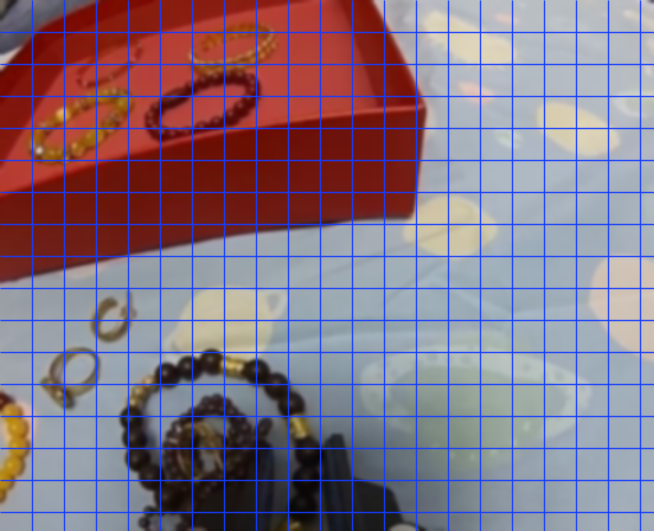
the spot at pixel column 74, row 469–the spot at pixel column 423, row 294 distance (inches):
5.2
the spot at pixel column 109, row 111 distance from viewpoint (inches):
9.5
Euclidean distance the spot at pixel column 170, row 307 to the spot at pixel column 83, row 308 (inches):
1.6
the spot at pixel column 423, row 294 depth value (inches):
5.7
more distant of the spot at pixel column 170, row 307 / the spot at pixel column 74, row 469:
spot at pixel column 170, row 307
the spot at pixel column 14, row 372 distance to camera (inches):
5.6
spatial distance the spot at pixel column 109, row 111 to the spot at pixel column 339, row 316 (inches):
8.0
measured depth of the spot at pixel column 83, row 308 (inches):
6.1
